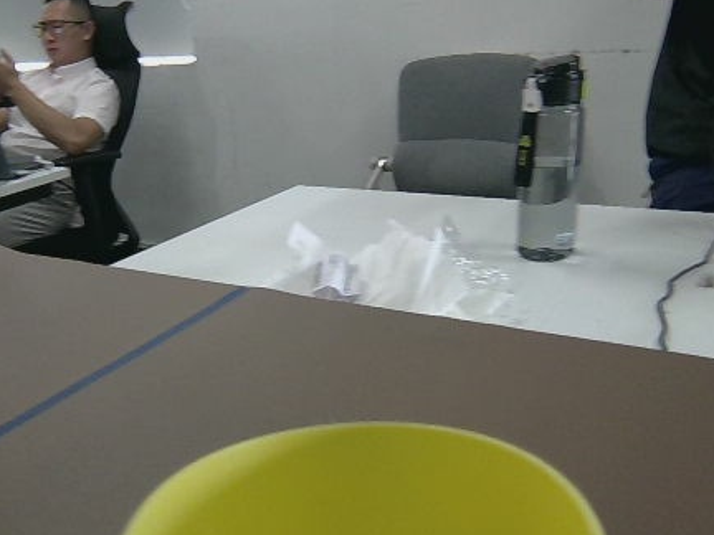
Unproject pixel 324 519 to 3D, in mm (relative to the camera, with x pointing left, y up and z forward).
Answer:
(7, -52, 159)

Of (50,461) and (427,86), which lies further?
(427,86)

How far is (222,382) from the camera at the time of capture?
0.47m

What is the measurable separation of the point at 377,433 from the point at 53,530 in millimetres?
248

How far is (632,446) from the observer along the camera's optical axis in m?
0.39

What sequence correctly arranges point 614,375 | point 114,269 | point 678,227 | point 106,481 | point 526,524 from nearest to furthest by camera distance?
1. point 526,524
2. point 106,481
3. point 614,375
4. point 114,269
5. point 678,227

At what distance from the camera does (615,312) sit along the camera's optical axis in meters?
0.83

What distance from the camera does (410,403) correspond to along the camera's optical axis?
0.44 m

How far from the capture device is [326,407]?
0.44m

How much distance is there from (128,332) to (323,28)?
8.129 feet

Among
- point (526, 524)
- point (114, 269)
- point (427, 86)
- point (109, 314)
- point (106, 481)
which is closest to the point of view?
point (526, 524)

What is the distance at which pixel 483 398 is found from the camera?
0.44 meters

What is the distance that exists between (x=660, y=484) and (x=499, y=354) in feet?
0.48

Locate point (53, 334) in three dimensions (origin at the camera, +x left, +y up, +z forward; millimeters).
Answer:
(225, -50, 556)

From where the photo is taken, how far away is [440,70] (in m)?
2.58

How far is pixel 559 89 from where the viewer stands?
923mm

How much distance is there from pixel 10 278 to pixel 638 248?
75.7 cm

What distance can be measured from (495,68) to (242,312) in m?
2.09

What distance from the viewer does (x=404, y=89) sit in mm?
2653

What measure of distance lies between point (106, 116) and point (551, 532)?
2.69m

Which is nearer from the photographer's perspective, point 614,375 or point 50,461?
point 50,461

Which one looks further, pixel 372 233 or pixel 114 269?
pixel 372 233

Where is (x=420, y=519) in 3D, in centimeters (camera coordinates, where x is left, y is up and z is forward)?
(-1.3, -5.1, 15.7)
